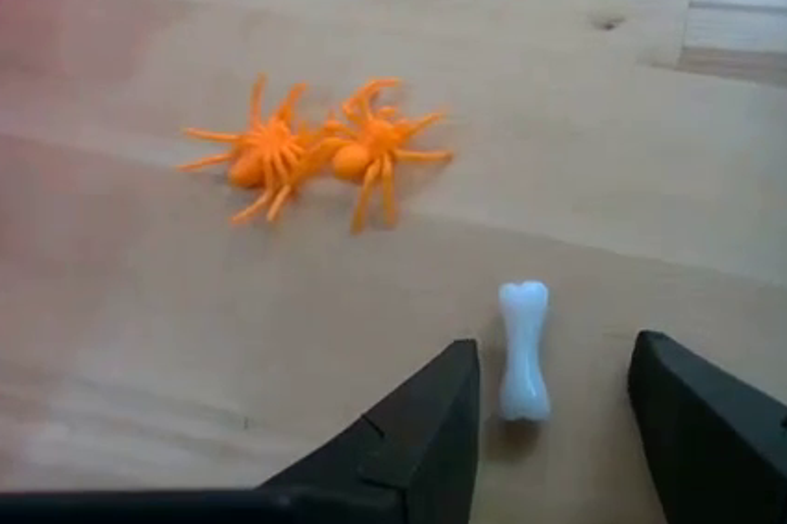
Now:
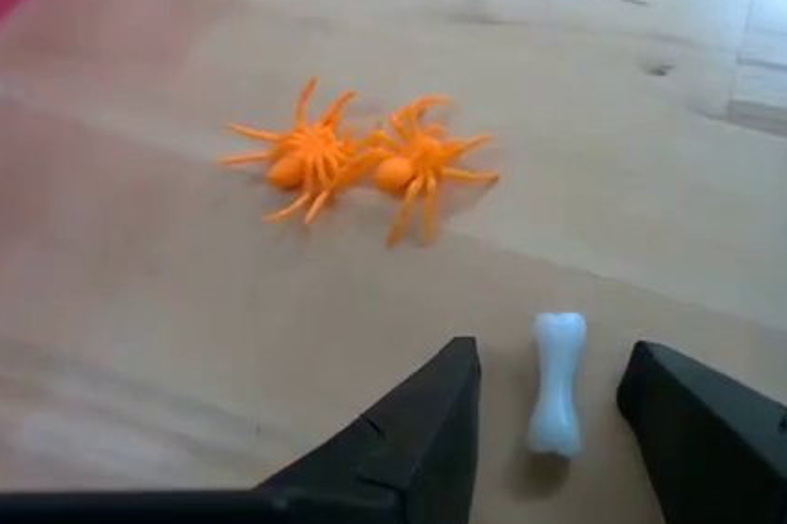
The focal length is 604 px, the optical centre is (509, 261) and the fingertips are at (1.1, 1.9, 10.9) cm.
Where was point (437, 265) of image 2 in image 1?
[405, 249]
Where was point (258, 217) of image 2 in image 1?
[224, 218]
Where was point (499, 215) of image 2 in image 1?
[461, 192]
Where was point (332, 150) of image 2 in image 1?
[288, 145]
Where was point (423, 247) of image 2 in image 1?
[387, 231]
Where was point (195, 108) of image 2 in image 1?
[152, 112]
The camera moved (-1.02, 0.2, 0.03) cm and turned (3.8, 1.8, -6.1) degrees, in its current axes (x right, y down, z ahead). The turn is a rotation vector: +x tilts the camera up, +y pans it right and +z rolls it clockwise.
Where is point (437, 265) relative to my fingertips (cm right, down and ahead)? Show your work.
In image 1: (405, 249)
Lens distortion: small
Without the rotation = (405, 249) rotated by (-3.8, -1.8, 6.1) degrees = (385, 277)
Parallax in x = 385 − 437 = -52 px
Pixels from centre = 385 − 509 = -124 px
Depth = (focal length × move right − pixels from centre × move ahead) ÷ parallax = (604 × (-1.02) − (-124) × 0.03) ÷ (-52) = (-616.08 − (-3.72)) ÷ (-52) = -612.36 ÷ (-52) = 11.8 cm
Right of the camera = (x − centre x) × depth ÷ focal length = (437 − 509) × 11.8 ÷ 604 = -1.4 cm
Down from the camera = (y − centre y) × depth ÷ focal length = (265 − 261) × 11.8 ÷ 604 = 0.1 cm
Offset = (right, down, depth) − fingertips = (-1.4, 0.1, 11.8) − (1.1, 1.9, 10.9) = (-2.5, -1.8, 0.9) cm
Is that point where the fingertips would close? maybe
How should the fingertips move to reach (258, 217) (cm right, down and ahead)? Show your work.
In image 1: (224, 218)
Lens distortion: small
Without the rotation = (224, 218) rotated by (-3.8, -1.8, 6.1) degrees = (206, 226)
Parallax in x = 206 − 258 = -52 px
Pixels from centre = 206 − 509 = -303 px
Depth = (focal length × move right − pixels from centre × move ahead) ÷ parallax = (604 × (-1.02) − (-303) × 0.03) ÷ (-52) = (-616.08 − (-9.09)) ÷ (-52) = -606.99 ÷ (-52) = 11.7 cm
Right of the camera = (x − centre x) × depth ÷ focal length = (258 − 509) × 11.7 ÷ 604 = -4.9 cm
Down from the camera = (y − centre y) × depth ÷ focal length = (217 − 261) × 11.7 ÷ 604 = -0.9 cm
Offset = (right, down, depth) − fingertips = (-4.9, -0.9, 11.7) − (1.1, 1.9, 10.9) = (-6.0, -2.8, 0.8) cm
Is that point where the fingertips would close? no
